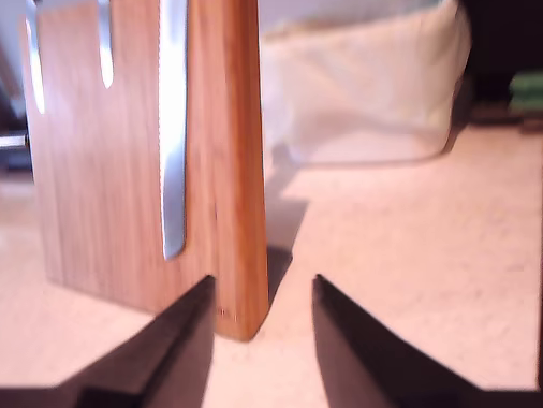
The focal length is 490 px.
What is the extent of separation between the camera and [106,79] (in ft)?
1.366

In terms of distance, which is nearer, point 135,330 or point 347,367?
point 347,367

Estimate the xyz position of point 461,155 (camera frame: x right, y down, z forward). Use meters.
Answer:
(0.230, -0.060, 0.599)

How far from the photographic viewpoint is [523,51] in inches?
24.31

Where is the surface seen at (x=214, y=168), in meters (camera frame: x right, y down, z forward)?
(-0.043, -0.027, 0.364)

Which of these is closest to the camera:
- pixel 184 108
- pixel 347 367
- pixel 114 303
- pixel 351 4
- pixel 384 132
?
pixel 347 367

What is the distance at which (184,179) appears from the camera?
0.382m

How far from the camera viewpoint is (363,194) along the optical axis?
559 mm

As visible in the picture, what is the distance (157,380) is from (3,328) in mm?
478

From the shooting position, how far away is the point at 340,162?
24.65 inches

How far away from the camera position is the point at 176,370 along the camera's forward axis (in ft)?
0.299

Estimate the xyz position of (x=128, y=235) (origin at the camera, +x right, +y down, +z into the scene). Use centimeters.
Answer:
(-12.9, 2.9, 43.9)

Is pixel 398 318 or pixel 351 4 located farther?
pixel 351 4

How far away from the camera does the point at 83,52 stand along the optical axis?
427 millimetres

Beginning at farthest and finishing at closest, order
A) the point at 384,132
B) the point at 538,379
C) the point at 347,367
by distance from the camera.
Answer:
1. the point at 384,132
2. the point at 538,379
3. the point at 347,367

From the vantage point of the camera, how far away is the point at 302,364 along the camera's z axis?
0.354 metres

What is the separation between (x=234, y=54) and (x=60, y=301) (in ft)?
1.058

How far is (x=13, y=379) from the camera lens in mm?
411

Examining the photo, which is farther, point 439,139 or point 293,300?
point 439,139

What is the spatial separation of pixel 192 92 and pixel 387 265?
225mm

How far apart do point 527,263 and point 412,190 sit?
0.163 m

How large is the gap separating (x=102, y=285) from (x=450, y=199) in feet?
1.187

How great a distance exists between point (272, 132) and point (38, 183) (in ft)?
0.921
